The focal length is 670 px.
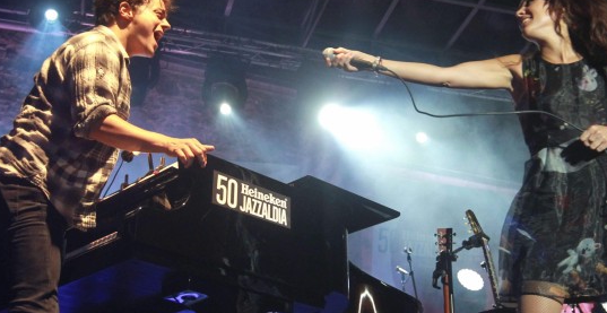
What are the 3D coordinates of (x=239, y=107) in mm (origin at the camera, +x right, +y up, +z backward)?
(-881, 667, -9150)

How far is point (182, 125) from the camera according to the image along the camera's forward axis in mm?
10314

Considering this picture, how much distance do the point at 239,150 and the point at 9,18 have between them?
145 inches

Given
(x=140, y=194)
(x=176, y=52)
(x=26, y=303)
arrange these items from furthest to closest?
(x=176, y=52), (x=140, y=194), (x=26, y=303)

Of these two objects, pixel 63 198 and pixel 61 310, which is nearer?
pixel 63 198

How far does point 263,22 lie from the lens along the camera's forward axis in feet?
32.2

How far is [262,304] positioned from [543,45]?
1680mm

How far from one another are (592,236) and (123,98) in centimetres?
189

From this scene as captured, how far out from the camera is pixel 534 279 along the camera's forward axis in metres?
2.33

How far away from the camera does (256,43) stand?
911cm

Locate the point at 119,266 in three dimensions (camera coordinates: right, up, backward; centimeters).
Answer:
(-73, -44, -269)

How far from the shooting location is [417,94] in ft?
34.0

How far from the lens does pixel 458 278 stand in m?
9.59

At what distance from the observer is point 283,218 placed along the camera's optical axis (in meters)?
3.21

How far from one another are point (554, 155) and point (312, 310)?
137 cm

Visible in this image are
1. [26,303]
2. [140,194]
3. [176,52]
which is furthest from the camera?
[176,52]

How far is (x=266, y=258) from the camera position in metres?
3.04

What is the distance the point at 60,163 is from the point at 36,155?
92 mm

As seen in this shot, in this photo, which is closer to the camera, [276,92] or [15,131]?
[15,131]

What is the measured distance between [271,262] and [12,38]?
8.39 m

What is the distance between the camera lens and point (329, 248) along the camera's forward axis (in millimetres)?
3341

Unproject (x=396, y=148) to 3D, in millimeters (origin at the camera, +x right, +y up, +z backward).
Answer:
(1543, 132, -11031)

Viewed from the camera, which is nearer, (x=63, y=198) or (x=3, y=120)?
(x=63, y=198)
